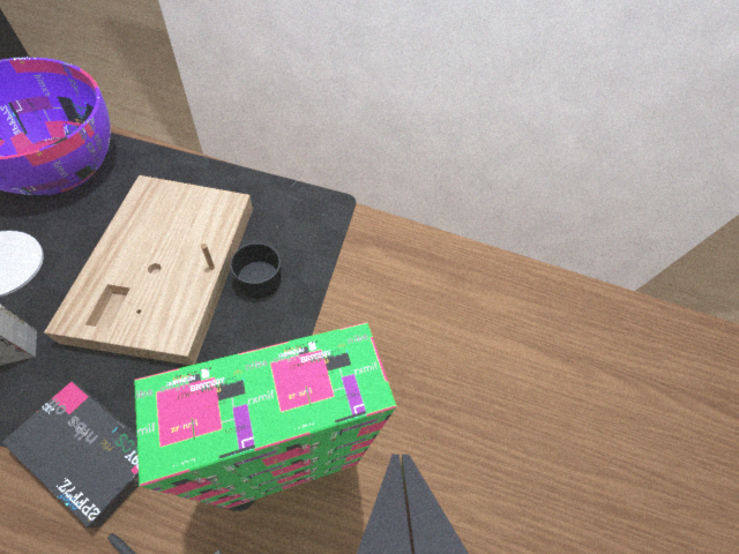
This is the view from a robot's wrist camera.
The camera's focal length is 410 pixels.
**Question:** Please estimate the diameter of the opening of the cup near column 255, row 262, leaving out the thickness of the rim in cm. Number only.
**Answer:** 5.0

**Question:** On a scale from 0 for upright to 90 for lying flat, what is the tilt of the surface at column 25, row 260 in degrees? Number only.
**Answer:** 90

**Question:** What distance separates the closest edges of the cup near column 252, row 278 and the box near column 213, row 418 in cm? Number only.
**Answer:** 14.8

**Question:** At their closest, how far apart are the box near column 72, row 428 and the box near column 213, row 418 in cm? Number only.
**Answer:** 4.9

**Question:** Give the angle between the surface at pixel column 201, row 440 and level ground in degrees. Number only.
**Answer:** 0

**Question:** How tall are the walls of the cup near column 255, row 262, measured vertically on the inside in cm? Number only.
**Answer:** 3.4

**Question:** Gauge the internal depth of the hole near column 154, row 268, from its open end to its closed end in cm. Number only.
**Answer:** 1.1

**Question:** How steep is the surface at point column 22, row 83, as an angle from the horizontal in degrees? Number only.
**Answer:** 80

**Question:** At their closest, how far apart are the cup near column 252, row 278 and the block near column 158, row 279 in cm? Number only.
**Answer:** 1.0

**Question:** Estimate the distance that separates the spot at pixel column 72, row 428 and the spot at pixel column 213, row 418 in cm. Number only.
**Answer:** 25.5

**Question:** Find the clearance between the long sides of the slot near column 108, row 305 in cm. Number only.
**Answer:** 2.4

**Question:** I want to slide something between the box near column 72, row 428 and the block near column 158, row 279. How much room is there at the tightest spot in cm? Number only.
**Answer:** 3.8

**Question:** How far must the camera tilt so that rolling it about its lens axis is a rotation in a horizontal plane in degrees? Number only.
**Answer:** 32

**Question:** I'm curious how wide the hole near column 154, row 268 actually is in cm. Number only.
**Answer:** 1.3

